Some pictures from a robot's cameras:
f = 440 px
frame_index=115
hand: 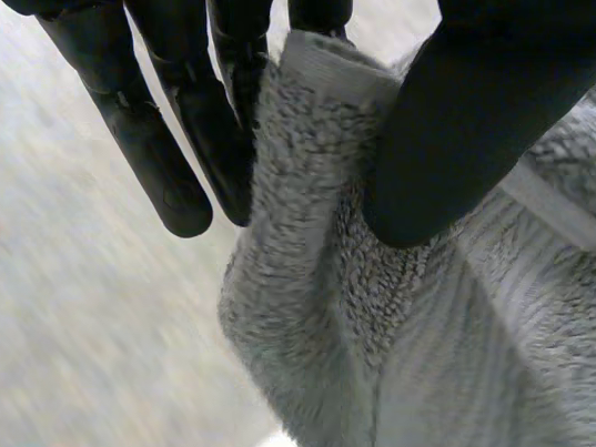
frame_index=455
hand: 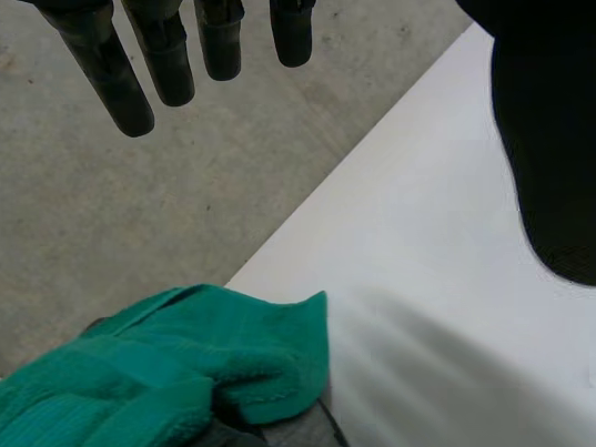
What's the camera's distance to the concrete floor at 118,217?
I'd estimate 61.2 cm.
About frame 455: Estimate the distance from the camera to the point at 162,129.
The depth is 61.3 cm.
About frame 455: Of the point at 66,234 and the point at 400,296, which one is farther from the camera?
I think the point at 66,234.
